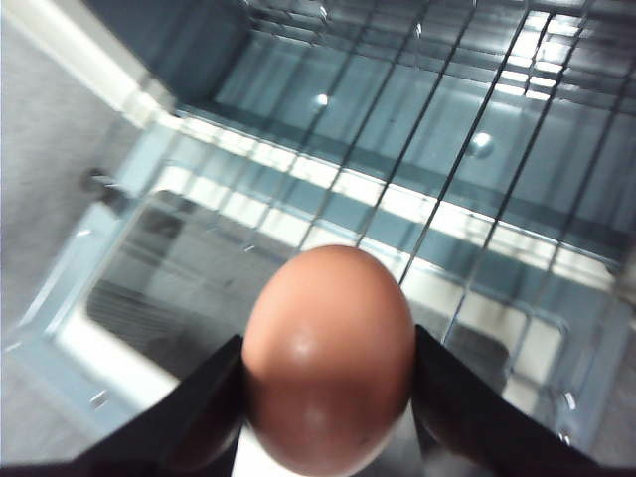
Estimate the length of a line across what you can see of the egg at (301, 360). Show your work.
True size ≈ 3.8 cm
Endpoints: (242, 360), (412, 360)
Size in pixels = 412 - 242 = 170 px
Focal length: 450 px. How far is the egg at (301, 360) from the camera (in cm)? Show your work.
Distance = focal length × true size / size in pixels = 450 × 3.8 / 170 = 10.1 cm
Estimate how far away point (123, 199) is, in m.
0.33
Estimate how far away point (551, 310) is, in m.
0.21
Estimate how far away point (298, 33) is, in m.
0.31
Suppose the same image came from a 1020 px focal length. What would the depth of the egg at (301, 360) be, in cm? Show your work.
Distance = focal length × true size / size in pixels = 1020 × 3.8 / 170 = 22.8 cm
